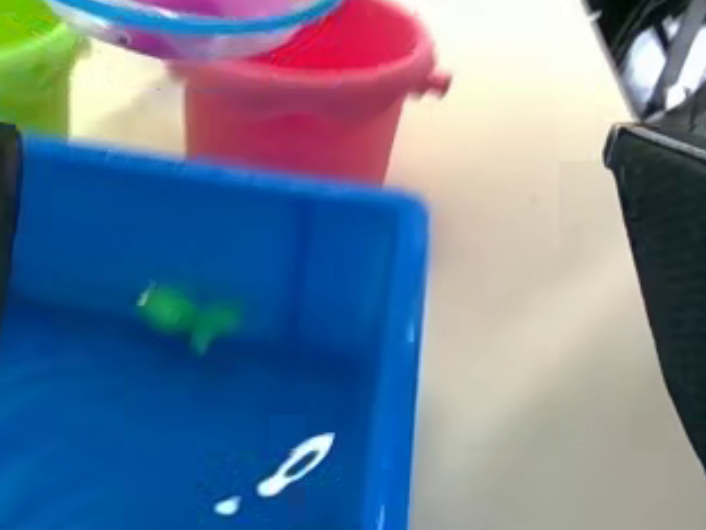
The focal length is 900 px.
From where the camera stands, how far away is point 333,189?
0.283 metres

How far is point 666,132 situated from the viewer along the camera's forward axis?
0.092 m

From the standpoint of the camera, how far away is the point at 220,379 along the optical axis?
1.019 ft

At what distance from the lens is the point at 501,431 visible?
0.329 meters

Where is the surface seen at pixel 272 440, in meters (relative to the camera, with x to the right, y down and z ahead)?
(-0.027, 0.057, 0.293)

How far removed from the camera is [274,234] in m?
0.292

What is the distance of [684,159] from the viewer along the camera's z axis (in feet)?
0.283

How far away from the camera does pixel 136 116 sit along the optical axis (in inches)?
17.90

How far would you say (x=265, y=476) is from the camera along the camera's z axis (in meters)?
0.282

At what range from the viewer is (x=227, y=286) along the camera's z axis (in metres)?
0.308
